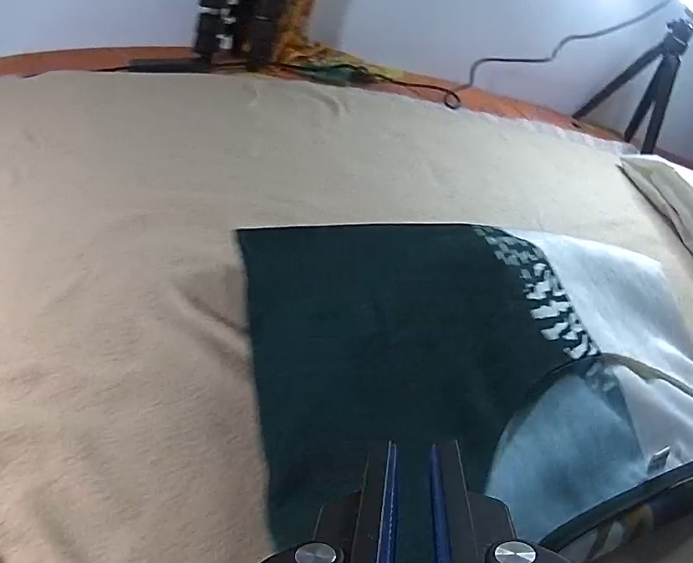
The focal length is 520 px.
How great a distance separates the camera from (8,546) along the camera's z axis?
133 millimetres

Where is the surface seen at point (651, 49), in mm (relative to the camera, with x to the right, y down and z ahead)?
(368, -302, 514)

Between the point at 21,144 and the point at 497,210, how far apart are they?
339mm

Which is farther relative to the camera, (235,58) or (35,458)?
(235,58)

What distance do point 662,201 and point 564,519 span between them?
40.3cm

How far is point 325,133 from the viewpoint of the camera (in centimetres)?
37.2

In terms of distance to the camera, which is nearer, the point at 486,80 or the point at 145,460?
the point at 145,460

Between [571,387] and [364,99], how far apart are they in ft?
1.044

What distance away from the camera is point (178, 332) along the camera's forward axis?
21.9 centimetres

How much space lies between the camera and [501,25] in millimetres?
512

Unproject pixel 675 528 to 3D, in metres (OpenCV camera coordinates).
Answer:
(0.158, 0.120, 0.191)

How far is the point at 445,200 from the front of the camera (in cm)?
34.3

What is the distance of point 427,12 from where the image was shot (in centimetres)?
49.5

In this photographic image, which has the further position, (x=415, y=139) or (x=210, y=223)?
(x=415, y=139)

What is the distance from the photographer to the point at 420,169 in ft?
1.201

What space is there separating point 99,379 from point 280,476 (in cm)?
8.5

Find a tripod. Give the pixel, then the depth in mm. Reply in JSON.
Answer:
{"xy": [670, 53], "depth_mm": 491}

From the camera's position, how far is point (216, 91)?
38.4 cm

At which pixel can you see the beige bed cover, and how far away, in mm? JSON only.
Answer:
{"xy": [6, 309], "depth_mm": 203}
